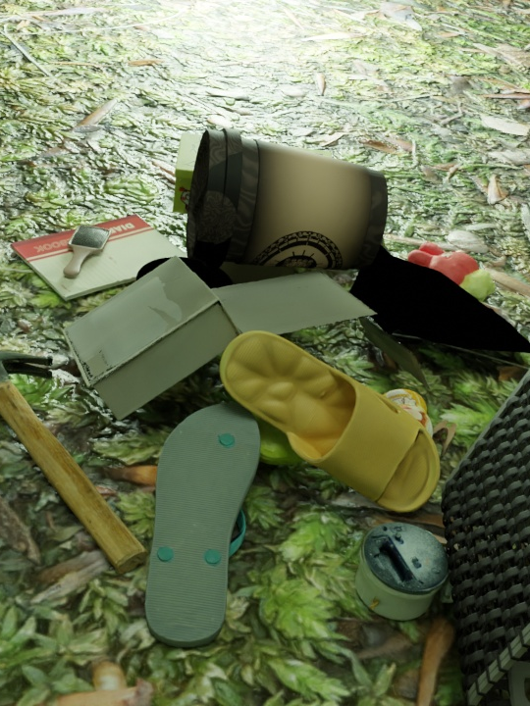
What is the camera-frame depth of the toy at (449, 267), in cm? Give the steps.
Opposite edges: (412, 250), (491, 294)
Actual span across the line of sight ≈ 13.3 cm
Span in pixels = √((491 − 412)² + (294 − 250)²) = 90 px
Focal length ≈ 900 px
Depth = focal length × actual span / span in pixels = 900 × 13.3 / 90 = 133.0 cm
